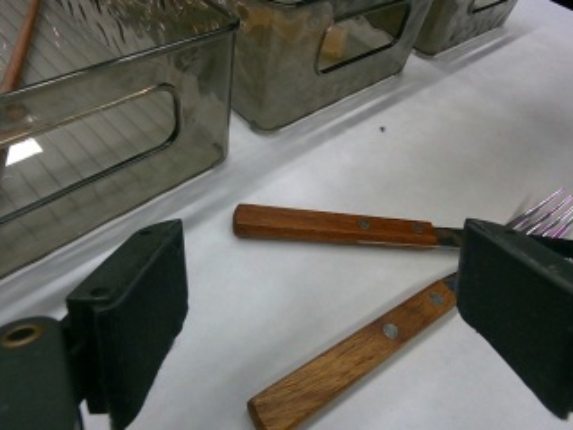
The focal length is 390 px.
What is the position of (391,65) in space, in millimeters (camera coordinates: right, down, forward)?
(77, -109, 282)

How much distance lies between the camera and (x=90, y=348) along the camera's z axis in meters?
0.064

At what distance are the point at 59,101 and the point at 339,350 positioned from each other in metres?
0.129

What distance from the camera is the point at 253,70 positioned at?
0.207 meters

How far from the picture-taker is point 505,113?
11.48 inches

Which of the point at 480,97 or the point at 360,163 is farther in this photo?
the point at 480,97

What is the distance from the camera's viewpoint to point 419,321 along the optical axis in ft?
0.519

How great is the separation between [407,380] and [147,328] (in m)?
0.118

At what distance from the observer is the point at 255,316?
162mm

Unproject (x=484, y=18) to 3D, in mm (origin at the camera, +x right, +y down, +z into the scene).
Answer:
(179, -177, 347)

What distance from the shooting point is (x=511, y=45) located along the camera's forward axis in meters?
0.370

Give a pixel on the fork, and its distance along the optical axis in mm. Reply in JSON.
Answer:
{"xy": [378, 337], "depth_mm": 152}

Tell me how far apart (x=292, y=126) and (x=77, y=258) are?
0.141 metres

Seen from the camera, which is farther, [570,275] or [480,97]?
[480,97]

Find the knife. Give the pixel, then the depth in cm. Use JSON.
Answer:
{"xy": [342, 224], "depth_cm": 18.6}

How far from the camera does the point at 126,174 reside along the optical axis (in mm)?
164

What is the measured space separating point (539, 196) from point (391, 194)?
0.327ft

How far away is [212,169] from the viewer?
209mm

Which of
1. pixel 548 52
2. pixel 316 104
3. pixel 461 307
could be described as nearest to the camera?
pixel 461 307
